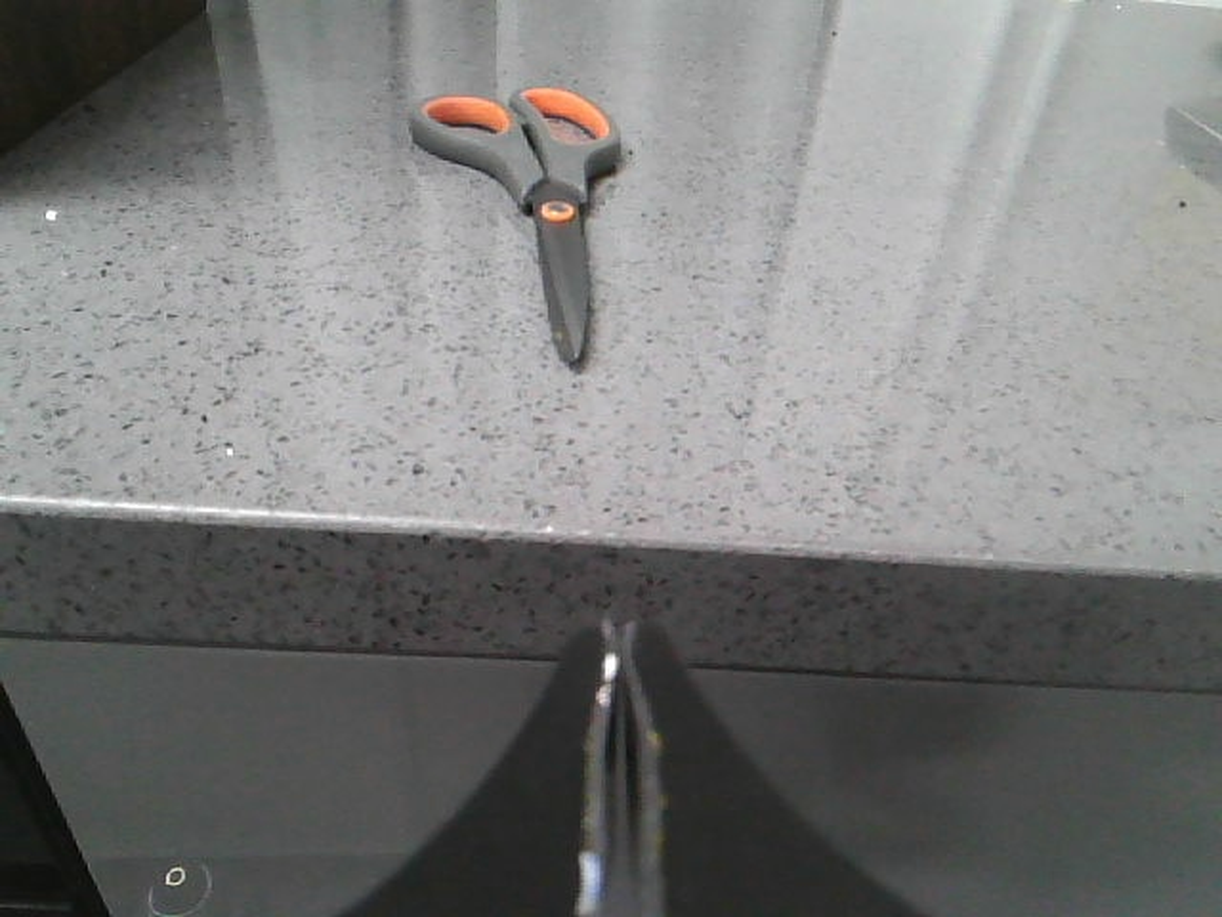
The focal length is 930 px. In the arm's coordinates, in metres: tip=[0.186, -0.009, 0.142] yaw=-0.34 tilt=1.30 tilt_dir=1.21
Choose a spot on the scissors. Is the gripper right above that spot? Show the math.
Scissors: pixel (545, 161)
Going straight down, the gripper lands at: (609, 867)
Gap right in the image ≈ -0.020 m
Gap up in the image ≈ 0.258 m
Image right, in the arm's axes = (cos(yaw), sin(yaw)) = (cos(-0.34), sin(-0.34)) = (0.943, -0.333)
Image up, in the arm's axes = (-sin(yaw), cos(yaw)) = (0.333, 0.943)
Move = gap right * image right + gap up * image up = -0.020 * (0.943, -0.333) + 0.258 * (0.333, 0.943) = (0.067, 0.250) m
Target = tip + move = (0.186, -0.009) + (0.067, 0.250) = (0.253, 0.241) m
Distance to move = sqrt(0.067^2 + 0.250^2) = 0.259 m
Lined up (within 0.02 m)? 0.259 >= 0.02, so no
